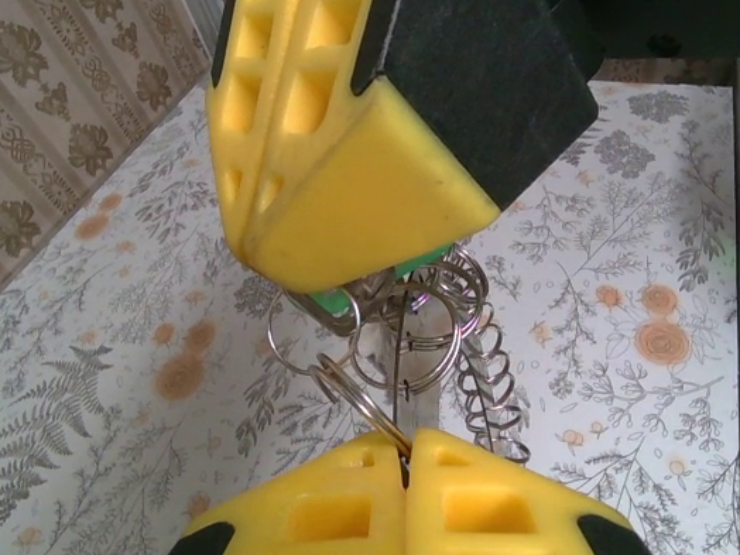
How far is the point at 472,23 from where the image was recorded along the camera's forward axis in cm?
7.6

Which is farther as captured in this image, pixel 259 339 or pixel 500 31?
pixel 259 339

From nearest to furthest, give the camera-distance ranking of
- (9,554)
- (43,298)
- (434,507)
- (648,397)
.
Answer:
(434,507), (648,397), (9,554), (43,298)

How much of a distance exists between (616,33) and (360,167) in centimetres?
7.0

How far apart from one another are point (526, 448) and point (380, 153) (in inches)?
14.09

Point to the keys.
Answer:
(363, 305)

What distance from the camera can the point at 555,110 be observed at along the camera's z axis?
0.304 ft

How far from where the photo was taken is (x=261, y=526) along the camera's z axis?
65 millimetres

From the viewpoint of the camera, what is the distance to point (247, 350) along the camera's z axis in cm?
49.5

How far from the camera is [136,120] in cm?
78.3

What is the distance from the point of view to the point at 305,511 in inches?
2.90

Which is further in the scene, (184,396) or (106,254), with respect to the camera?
(106,254)

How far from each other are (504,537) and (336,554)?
19 millimetres

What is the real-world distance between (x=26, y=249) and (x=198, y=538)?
0.727 meters

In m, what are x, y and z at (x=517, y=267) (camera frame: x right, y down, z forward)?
(0.132, -0.009, 0.488)

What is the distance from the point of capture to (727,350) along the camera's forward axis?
1.310ft

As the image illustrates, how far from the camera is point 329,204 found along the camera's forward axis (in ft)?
0.270

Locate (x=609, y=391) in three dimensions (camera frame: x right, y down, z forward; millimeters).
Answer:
(177, 84, 401)
